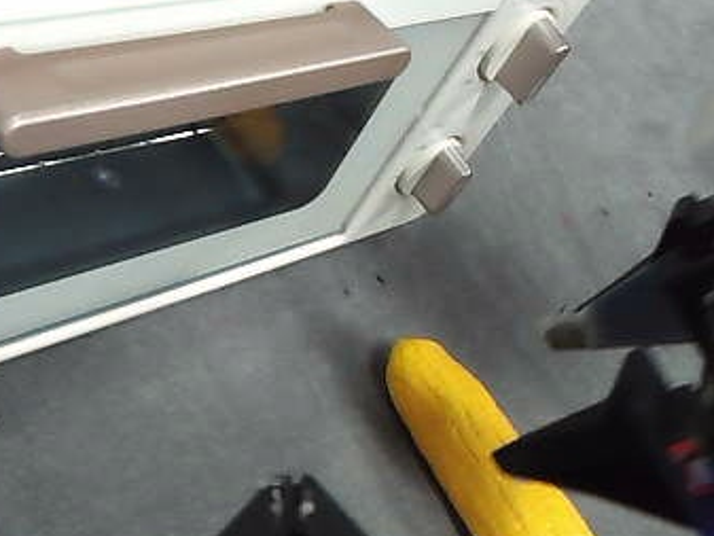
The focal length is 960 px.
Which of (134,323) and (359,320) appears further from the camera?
(359,320)

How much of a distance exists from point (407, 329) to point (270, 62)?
10.15 inches

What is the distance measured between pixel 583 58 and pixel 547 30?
0.373m

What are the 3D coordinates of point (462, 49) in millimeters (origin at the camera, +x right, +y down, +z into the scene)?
(41, -85, 385)

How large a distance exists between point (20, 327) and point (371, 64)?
169 mm

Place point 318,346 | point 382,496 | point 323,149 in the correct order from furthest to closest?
point 318,346 → point 382,496 → point 323,149

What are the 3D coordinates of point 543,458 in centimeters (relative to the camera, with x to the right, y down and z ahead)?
(7.5, 7.7, 38.9)

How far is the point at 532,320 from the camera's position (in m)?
0.546

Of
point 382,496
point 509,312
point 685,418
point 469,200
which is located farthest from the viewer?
point 469,200

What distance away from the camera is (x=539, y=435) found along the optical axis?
15.47 inches

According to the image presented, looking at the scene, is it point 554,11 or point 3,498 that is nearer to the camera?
point 3,498

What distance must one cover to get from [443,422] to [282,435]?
0.238ft

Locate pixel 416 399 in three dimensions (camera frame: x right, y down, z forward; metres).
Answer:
(0.027, 0.061, 0.443)

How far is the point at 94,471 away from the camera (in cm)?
38.0

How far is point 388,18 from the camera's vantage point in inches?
12.96

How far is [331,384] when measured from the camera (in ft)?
1.504

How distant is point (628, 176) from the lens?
0.676 m

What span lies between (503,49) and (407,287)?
0.527 ft

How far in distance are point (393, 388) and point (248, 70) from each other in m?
0.231

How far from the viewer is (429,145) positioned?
17.44 inches

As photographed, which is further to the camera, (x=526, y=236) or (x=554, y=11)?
(x=526, y=236)

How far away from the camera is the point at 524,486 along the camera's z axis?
413 mm

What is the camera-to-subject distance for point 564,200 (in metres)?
0.629
